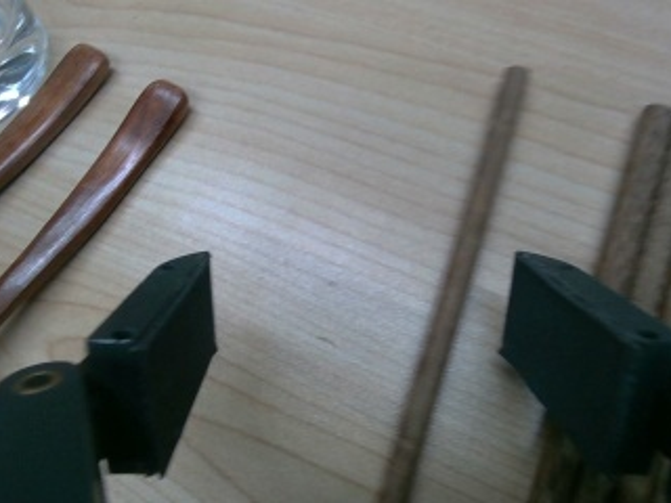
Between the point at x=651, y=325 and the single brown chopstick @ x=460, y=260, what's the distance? about 5.5 cm
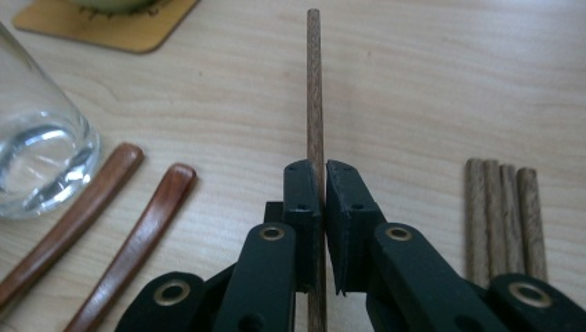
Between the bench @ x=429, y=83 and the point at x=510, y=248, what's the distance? about 10.3 cm
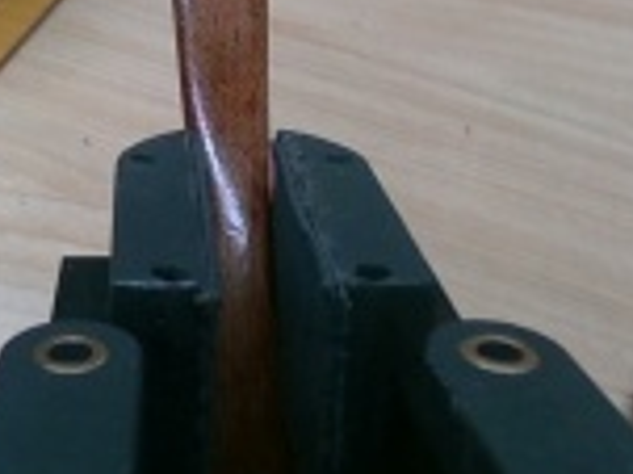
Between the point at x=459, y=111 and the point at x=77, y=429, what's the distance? about 23.5 cm
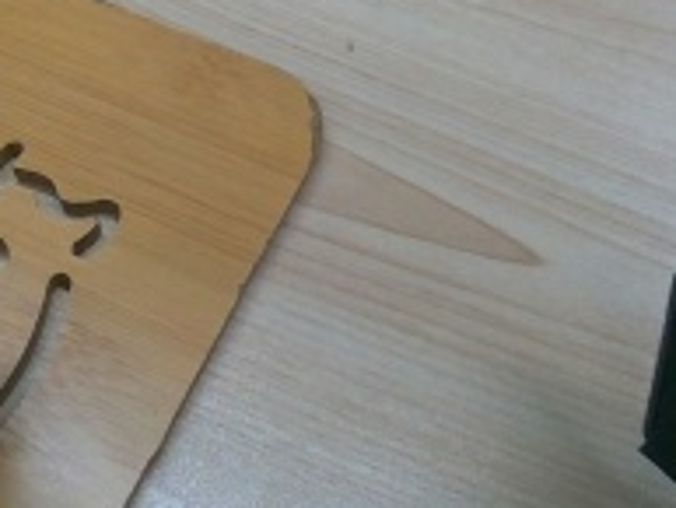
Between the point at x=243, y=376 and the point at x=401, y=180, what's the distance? about 4.5 cm
